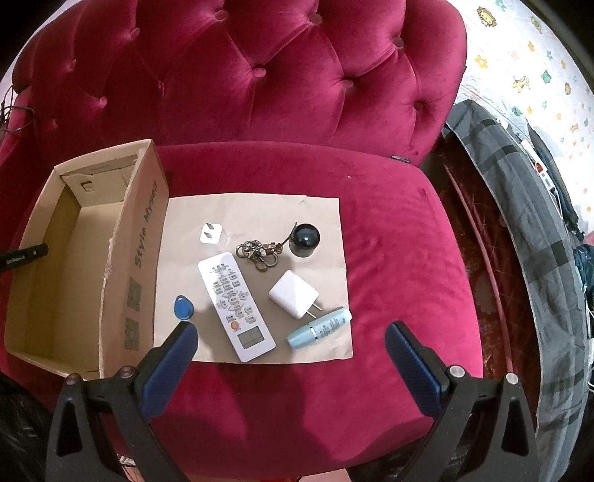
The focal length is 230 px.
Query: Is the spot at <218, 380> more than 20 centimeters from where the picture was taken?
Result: yes
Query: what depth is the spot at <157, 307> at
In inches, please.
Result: 10
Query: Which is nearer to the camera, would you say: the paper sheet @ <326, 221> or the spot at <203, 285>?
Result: spot at <203, 285>
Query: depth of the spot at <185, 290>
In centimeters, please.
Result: 28
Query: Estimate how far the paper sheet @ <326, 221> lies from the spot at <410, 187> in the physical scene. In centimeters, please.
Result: 24
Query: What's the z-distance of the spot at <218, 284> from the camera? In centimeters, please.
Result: 27
